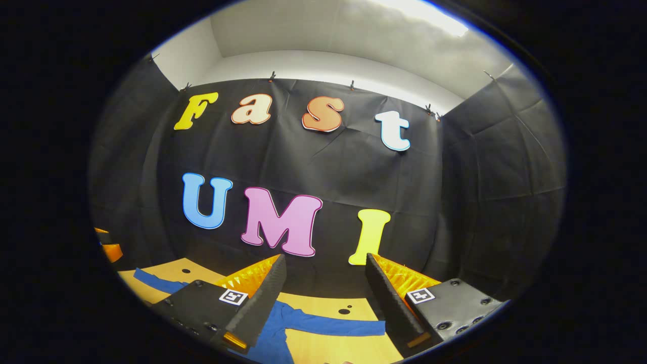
**Question:** Which object lies further away from the lens, pixel (282, 207) or pixel (302, 65)?
**Answer:** pixel (302, 65)

**Question:** depth of pixel (442, 230)
Roughly is fine.
**Answer:** about 71 centimeters

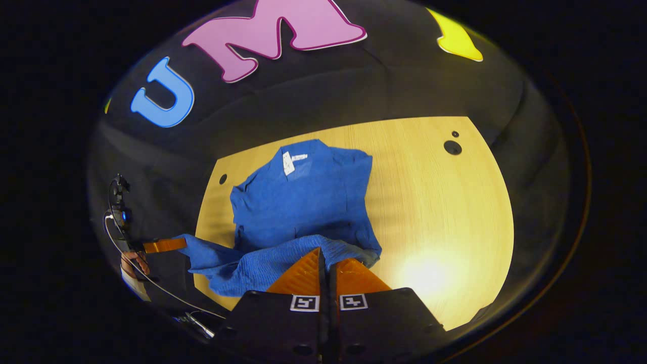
**Question:** depth of pixel (448, 109)
Roughly is fine.
**Answer:** about 36 centimeters

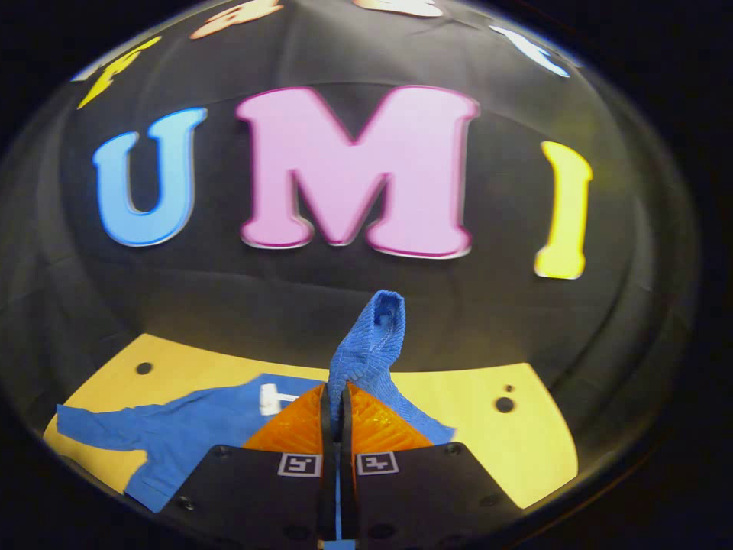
**Question:** depth of pixel (258, 386)
Roughly is fine.
**Answer:** about 43 centimeters

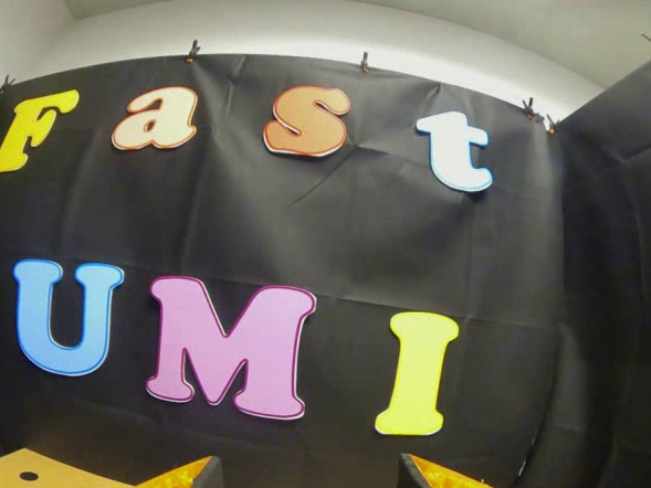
**Question:** depth of pixel (419, 83)
Roughly is fine.
**Answer:** about 100 centimeters

